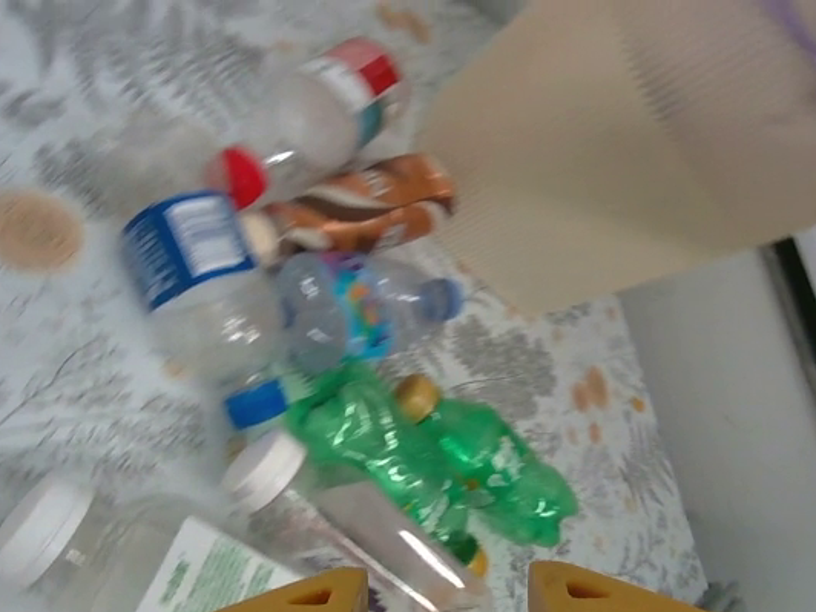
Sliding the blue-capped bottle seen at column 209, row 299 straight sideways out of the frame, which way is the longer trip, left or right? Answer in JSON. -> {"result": "right"}
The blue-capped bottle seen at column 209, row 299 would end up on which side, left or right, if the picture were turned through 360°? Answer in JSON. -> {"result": "left"}
